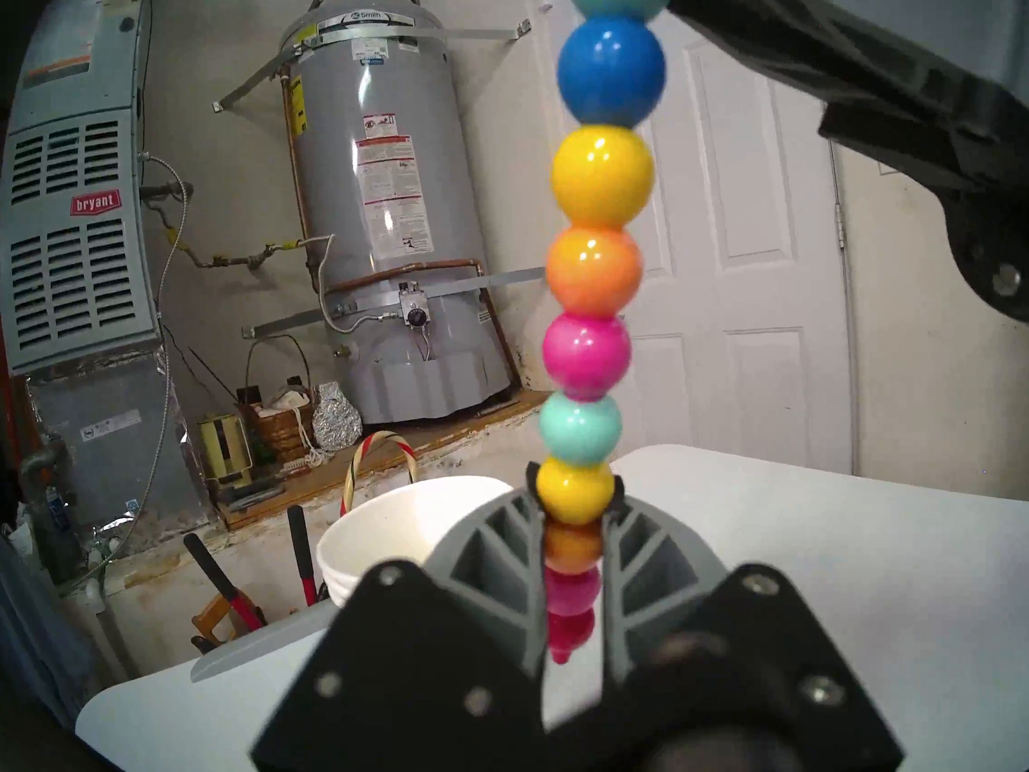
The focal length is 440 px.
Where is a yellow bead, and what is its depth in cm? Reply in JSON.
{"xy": [601, 169], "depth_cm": 7.0}
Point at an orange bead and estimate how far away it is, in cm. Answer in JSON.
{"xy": [593, 266], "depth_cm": 7.5}
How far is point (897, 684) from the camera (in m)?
0.186
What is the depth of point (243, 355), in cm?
148.8
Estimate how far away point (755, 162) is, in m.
1.089
